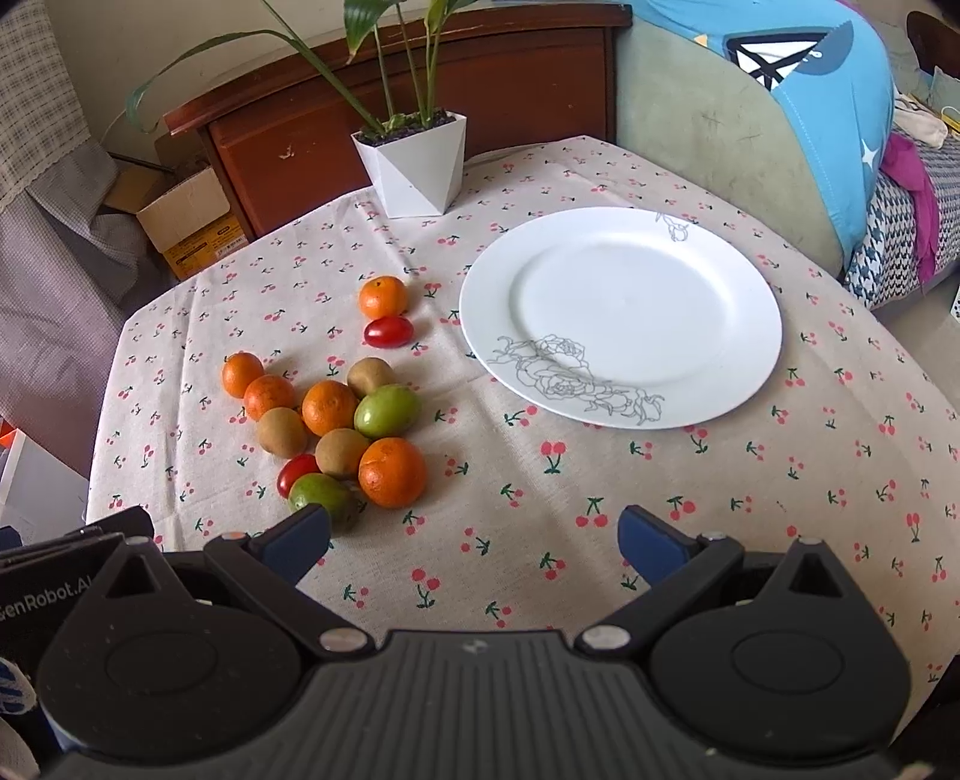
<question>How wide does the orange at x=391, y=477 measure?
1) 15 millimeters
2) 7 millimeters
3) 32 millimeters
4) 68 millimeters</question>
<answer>3)</answer>
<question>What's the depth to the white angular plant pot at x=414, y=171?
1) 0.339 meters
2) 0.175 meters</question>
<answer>1)</answer>
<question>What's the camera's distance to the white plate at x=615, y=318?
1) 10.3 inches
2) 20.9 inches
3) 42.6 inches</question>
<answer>1)</answer>
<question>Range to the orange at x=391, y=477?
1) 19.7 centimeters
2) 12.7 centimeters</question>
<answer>1)</answer>
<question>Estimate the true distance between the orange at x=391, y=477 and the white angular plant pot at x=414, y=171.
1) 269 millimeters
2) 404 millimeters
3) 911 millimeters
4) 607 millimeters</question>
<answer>1)</answer>
